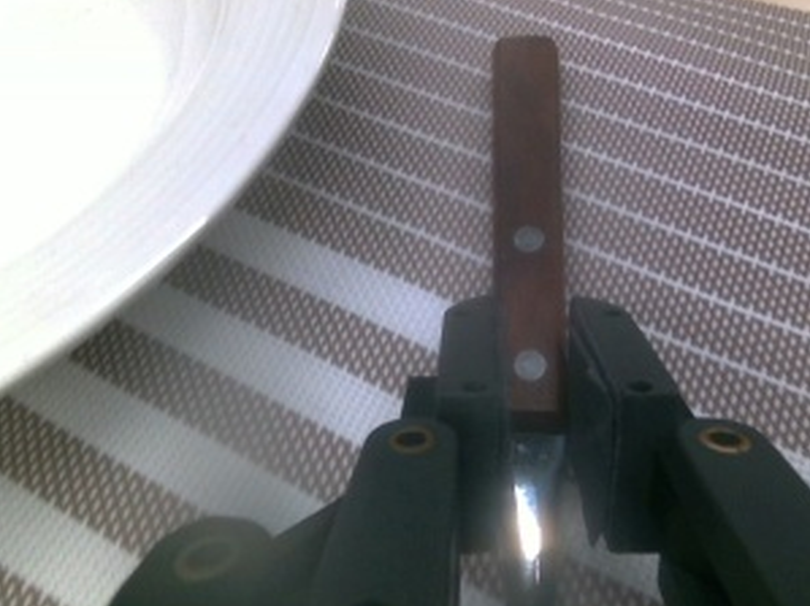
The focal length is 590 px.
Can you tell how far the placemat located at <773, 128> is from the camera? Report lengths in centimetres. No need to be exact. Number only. 14
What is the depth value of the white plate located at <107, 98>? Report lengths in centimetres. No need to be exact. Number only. 14
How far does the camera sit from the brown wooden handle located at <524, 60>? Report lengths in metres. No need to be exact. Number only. 0.13
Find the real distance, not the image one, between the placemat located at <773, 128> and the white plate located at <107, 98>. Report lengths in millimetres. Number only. 161
